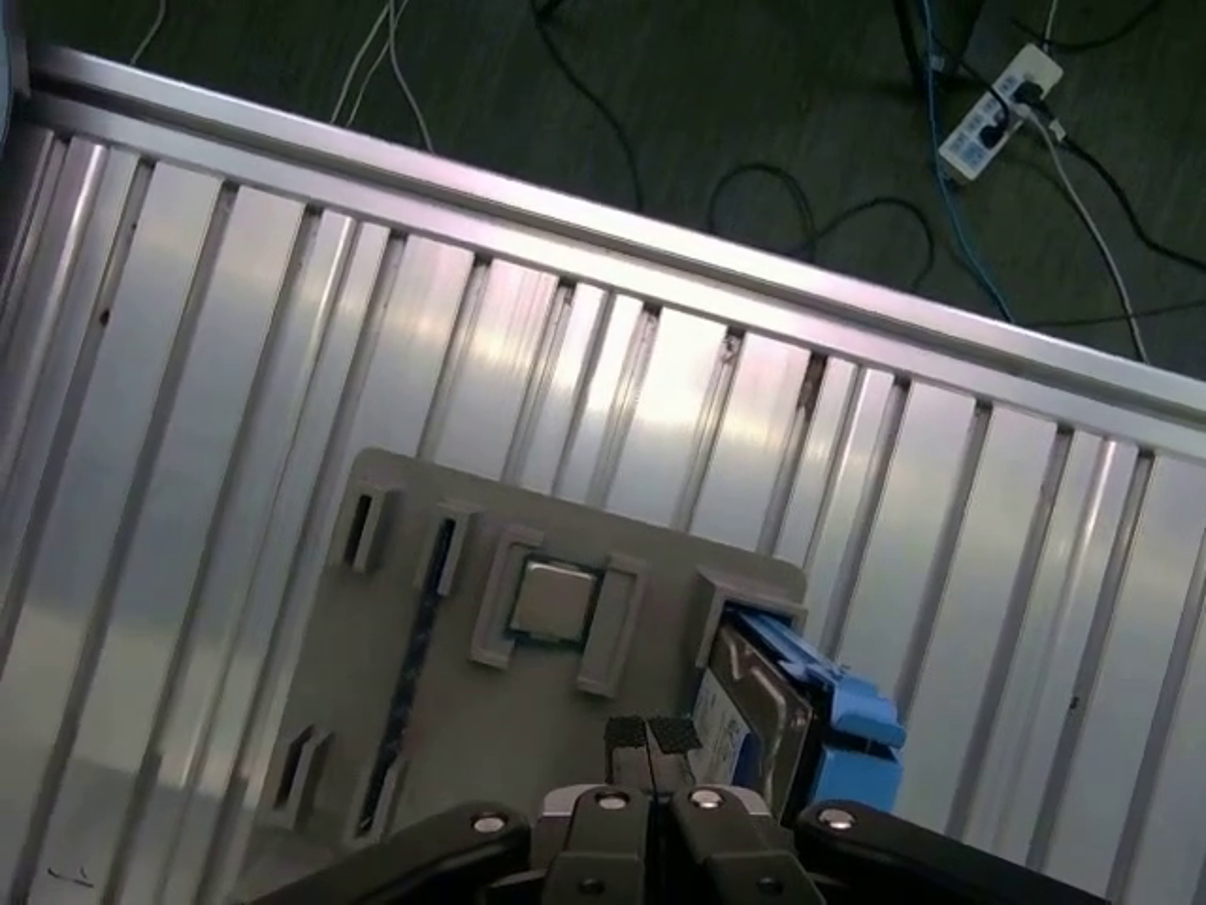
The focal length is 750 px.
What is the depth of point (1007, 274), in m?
1.203
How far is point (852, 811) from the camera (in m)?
0.111
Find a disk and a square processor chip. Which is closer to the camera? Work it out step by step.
Disk: at (758, 704), depth ≈ 21.9 cm
Square processor chip: at (551, 600), depth ≈ 32.0 cm
Compare the depths: 21.9 < 32.0
Closer: disk
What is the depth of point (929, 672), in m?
0.341
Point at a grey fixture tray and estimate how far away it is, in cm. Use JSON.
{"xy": [424, 547], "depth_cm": 30.5}
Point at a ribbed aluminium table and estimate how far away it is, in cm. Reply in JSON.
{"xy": [210, 321], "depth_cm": 33.8}
